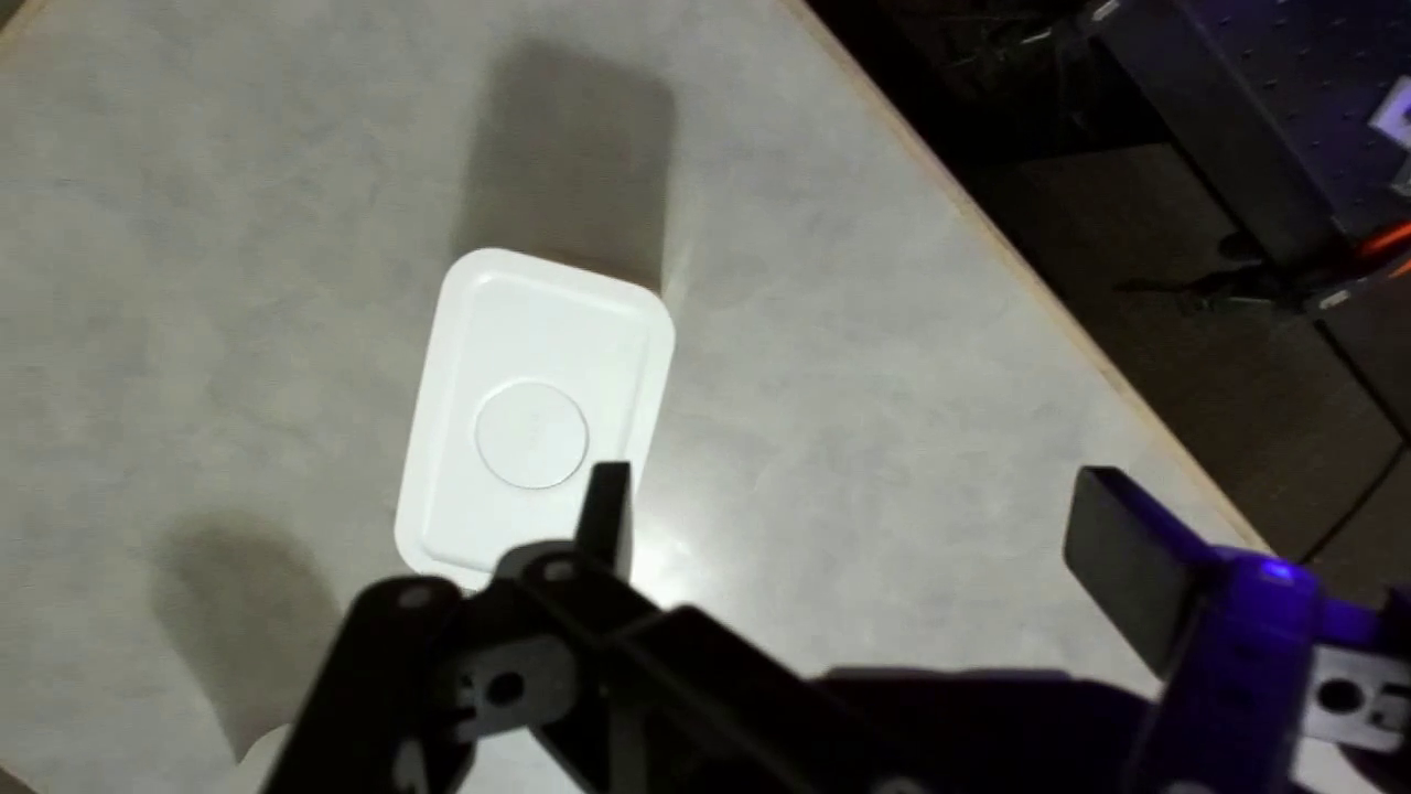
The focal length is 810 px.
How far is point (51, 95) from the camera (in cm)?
48.1
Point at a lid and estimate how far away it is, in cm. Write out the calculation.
Pixel: (535, 412)
Opposite edges: (415, 402), (644, 457)
Span in the image = √((644 − 415)² + (457 − 402)²) = 236 px
Real span ≈ 10.5 cm
Distance from the camera = focal length × real span / span in the image = 810 × 10.5 / 236 = 36.0 cm
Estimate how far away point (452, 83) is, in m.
0.487
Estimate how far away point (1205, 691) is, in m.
0.084
